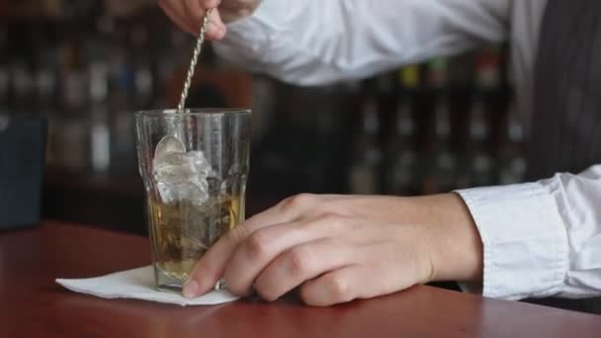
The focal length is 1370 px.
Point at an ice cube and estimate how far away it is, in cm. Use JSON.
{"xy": [182, 177], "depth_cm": 97.6}
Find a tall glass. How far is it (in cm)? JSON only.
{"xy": [191, 184], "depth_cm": 97.5}
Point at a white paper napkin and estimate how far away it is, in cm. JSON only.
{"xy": [139, 288], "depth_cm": 97.9}
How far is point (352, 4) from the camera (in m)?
1.45
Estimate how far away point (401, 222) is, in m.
1.00
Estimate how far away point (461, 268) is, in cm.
101.6
